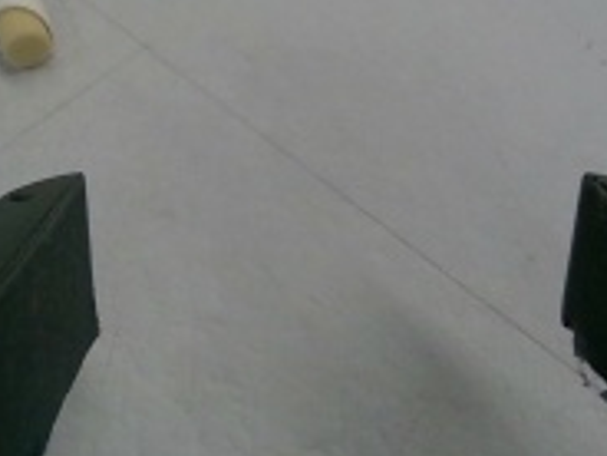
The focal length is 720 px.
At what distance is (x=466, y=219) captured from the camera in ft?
0.47

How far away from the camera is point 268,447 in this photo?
0.389 feet

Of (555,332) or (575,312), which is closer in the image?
(575,312)

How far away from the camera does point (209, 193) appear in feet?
0.46

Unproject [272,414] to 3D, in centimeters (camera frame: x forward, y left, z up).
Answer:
(12.1, 0.5, -3.1)

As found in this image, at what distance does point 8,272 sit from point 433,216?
0.09 metres

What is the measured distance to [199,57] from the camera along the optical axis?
0.517 feet

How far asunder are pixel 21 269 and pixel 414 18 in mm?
126

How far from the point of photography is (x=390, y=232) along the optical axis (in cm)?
14.1

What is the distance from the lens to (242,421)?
12.0cm

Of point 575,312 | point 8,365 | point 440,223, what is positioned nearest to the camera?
point 8,365

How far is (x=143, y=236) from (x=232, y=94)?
0.128 feet

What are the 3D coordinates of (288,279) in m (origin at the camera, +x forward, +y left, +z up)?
(0.134, 0.003, -0.009)

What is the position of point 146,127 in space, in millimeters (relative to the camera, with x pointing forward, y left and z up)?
(147, 33, 21)

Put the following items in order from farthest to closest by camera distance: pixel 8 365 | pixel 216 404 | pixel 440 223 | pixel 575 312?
pixel 440 223
pixel 216 404
pixel 575 312
pixel 8 365

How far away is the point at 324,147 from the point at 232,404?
2.23 inches

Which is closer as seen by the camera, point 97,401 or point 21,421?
point 21,421

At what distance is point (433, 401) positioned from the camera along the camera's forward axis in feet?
0.41

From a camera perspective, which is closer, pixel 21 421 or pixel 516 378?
pixel 21 421

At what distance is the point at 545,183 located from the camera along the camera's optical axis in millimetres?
151

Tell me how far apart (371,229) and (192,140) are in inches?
1.60

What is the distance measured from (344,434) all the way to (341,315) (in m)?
0.02

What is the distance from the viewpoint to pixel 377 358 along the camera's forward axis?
12.8cm
